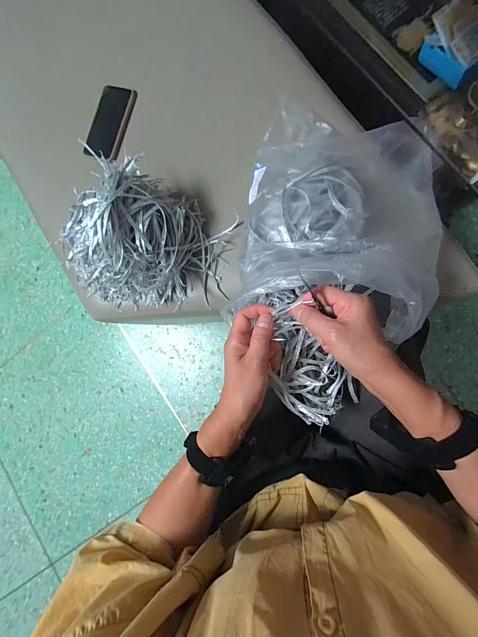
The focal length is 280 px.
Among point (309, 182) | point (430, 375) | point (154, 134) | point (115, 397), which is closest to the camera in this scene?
point (309, 182)

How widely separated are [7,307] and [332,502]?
1.285 meters

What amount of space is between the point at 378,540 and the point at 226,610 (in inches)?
5.66

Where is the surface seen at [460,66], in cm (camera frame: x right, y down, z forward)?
(57.4, -65.3, 73.3)

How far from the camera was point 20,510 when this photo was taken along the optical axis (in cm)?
102.3

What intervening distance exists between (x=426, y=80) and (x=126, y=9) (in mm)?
824

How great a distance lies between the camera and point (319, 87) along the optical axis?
0.527m

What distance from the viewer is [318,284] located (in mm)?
311

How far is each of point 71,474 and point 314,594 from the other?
106.3cm

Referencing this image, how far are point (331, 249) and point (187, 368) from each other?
69.0 cm

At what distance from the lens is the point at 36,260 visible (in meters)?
1.069

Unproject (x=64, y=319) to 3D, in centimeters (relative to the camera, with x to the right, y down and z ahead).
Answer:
(-64.0, 0.2, 103.9)

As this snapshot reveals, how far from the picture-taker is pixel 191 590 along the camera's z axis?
251mm

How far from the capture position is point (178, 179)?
0.556 m

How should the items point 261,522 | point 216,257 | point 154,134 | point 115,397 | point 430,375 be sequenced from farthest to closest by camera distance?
1. point 115,397
2. point 430,375
3. point 154,134
4. point 216,257
5. point 261,522

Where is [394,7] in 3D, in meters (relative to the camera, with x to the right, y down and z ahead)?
(0.452, -0.906, 0.824)

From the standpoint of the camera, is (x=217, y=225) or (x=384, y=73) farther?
(x=384, y=73)

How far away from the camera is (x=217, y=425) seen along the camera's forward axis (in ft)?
1.029

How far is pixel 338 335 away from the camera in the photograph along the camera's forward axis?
0.275 metres

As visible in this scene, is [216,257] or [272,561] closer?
[272,561]

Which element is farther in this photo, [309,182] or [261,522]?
[309,182]

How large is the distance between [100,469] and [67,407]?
245mm

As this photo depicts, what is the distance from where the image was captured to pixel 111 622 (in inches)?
8.61
